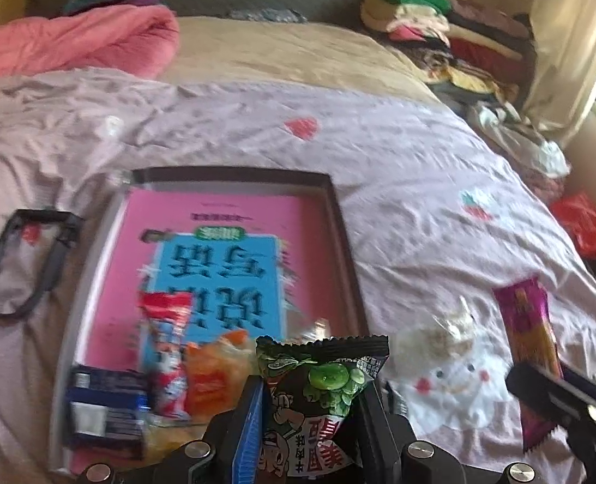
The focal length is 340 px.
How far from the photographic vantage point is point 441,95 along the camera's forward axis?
1.465m

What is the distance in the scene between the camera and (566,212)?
1.202m

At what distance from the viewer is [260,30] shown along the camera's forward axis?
1.200 metres

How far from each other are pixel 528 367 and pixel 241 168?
31.9 centimetres

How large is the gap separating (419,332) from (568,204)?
5.027 ft

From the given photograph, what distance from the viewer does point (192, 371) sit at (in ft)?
0.662

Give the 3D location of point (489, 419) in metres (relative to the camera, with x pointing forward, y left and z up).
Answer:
(0.222, -0.165, -0.145)

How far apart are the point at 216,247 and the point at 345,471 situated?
25.0 cm

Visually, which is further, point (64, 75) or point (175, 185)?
point (64, 75)

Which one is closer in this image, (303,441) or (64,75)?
(303,441)

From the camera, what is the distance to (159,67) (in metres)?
0.709

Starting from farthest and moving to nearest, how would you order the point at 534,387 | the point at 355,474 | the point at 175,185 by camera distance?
the point at 175,185, the point at 534,387, the point at 355,474

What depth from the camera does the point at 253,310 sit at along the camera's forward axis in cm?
26.7

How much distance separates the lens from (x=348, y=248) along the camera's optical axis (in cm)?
29.7

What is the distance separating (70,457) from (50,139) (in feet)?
1.316

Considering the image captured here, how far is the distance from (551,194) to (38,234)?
1.726 meters

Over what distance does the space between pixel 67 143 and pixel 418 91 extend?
867 millimetres

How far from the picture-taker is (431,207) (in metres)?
0.406

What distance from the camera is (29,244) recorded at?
0.279m

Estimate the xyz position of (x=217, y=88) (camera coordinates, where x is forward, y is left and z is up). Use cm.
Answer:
(58.8, 15.3, 30.0)

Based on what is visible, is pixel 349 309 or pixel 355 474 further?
pixel 349 309

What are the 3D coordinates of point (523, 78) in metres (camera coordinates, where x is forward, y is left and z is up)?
(1.381, -1.188, 0.964)

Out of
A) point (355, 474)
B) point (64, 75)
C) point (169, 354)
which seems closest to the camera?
point (355, 474)
